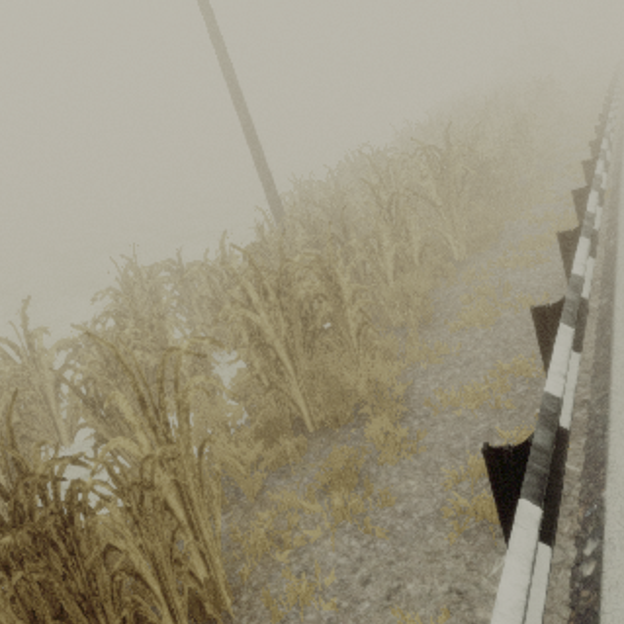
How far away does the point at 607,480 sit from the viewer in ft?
14.0

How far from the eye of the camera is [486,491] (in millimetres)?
4381

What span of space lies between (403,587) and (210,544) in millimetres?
1186

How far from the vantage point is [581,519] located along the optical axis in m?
4.11

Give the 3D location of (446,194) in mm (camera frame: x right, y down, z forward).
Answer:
(2075, -1873, 9768)

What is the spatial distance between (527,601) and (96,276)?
21.5 meters

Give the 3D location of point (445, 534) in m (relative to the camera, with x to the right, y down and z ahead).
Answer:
(0.84, 1.41, 4.39)

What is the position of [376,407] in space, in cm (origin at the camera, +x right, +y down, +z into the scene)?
(55, 81, 577)

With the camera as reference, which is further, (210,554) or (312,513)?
(312,513)

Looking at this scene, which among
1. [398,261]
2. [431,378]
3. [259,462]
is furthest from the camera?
[398,261]

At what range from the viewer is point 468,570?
4062mm

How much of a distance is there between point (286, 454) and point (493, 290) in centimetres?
390

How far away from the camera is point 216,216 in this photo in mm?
29106

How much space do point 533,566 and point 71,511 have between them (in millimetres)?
2231

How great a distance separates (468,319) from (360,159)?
8817mm

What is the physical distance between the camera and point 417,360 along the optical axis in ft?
22.9

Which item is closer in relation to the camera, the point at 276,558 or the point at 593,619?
the point at 593,619

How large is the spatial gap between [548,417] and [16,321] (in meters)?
18.1

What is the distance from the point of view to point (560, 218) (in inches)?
427

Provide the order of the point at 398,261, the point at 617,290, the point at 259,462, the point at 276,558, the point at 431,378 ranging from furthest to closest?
the point at 398,261
the point at 617,290
the point at 431,378
the point at 259,462
the point at 276,558

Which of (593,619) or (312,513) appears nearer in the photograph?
(593,619)
